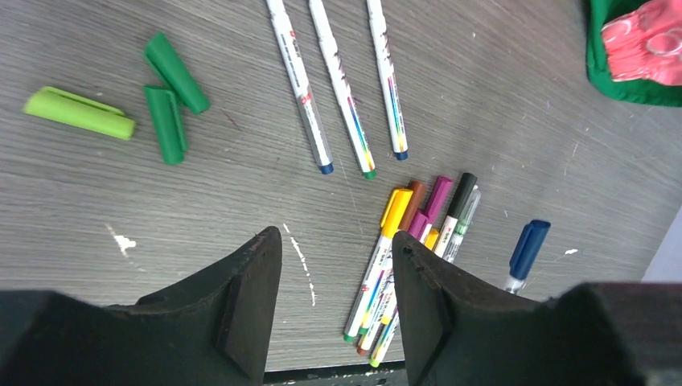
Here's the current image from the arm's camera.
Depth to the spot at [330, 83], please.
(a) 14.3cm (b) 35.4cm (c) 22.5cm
(c) 22.5cm
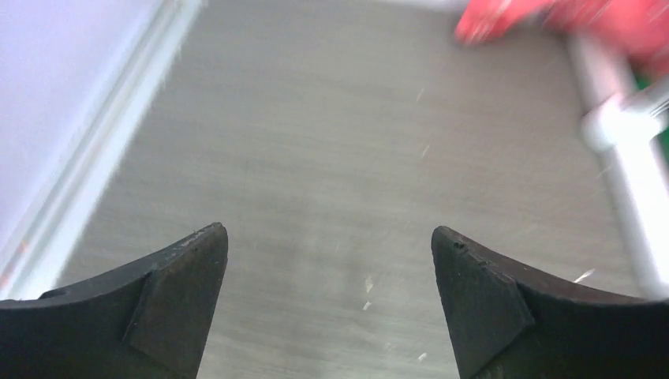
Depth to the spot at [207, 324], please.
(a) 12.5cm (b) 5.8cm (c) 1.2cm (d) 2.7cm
(a) 12.5cm
